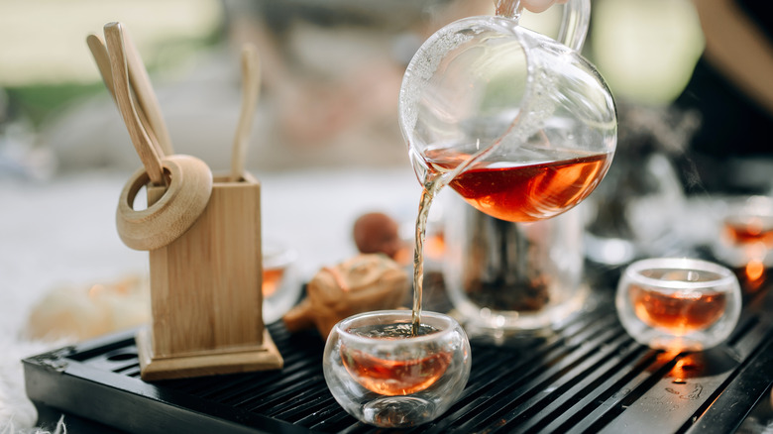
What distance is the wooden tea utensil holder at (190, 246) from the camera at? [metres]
The camera is separated from the wooden tea utensil holder at (190, 246) by 0.516 m.
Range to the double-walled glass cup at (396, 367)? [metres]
The z-distance from the camera to the double-walled glass cup at (396, 367) is 0.441 m.
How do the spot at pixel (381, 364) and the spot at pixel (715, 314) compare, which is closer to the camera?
For the spot at pixel (381, 364) versus the spot at pixel (715, 314), closer to the camera is the spot at pixel (381, 364).
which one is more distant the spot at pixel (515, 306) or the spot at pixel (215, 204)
Seen from the camera, of the spot at pixel (515, 306) and the spot at pixel (215, 204) the further one is the spot at pixel (515, 306).
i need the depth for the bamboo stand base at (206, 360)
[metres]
The estimated depth of the bamboo stand base at (206, 360) from the camera is 0.521 m.
